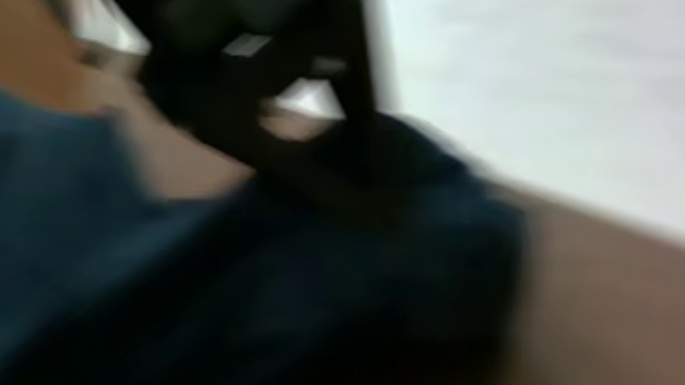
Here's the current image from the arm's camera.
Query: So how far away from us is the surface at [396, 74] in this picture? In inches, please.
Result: Approximately 29.5 in.
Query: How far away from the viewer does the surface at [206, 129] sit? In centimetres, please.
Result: Looks like 21.5 cm.
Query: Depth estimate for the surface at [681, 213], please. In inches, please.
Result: It's roughly 24.2 in from the lens.
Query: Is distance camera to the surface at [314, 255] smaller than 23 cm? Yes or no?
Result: No
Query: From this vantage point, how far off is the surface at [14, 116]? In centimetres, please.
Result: Roughly 70.3 cm.
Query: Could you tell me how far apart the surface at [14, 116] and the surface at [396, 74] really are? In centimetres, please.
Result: Looks like 39.5 cm.
